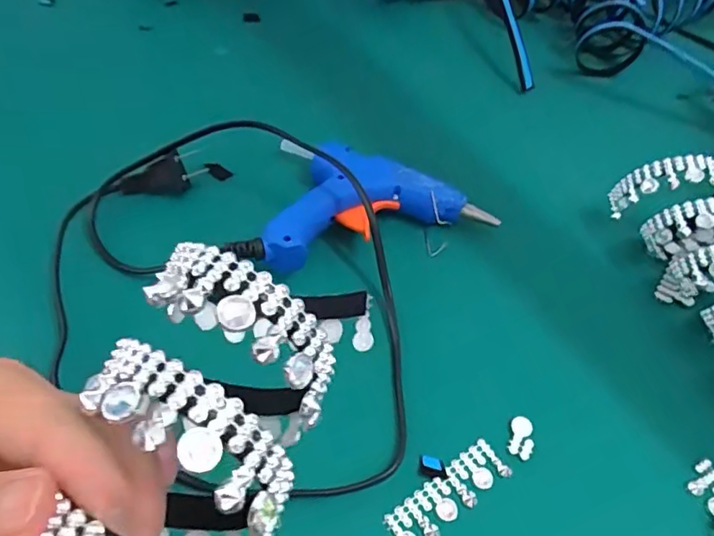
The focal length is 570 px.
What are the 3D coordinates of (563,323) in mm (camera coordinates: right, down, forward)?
(129, 34, 352)

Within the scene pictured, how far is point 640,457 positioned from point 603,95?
30.6cm

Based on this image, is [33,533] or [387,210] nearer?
[33,533]

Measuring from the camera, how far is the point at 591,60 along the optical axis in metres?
0.479

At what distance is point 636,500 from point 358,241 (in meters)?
0.197

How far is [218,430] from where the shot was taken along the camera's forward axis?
13.4 centimetres

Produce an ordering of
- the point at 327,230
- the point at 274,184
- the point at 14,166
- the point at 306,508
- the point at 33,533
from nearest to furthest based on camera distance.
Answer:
the point at 33,533
the point at 306,508
the point at 327,230
the point at 274,184
the point at 14,166

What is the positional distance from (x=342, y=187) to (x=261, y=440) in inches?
8.94

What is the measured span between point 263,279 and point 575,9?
471mm

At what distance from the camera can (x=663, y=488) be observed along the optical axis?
0.279m

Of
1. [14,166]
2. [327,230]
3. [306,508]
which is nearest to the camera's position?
[306,508]

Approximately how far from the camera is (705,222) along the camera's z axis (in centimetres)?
31.5

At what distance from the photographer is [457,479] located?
270 millimetres

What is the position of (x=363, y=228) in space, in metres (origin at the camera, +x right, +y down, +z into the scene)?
(0.004, -0.024, 0.341)

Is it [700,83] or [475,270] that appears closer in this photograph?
[475,270]

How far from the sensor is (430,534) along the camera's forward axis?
0.837ft

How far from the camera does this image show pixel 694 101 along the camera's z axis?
0.469 metres

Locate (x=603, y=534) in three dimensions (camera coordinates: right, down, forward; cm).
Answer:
(11.4, 12.3, 26.1)

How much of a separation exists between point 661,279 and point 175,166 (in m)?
0.312

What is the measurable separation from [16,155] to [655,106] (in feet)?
2.745

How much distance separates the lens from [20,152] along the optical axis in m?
0.838

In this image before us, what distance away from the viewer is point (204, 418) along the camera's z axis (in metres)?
0.135

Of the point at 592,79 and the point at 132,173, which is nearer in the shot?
the point at 132,173
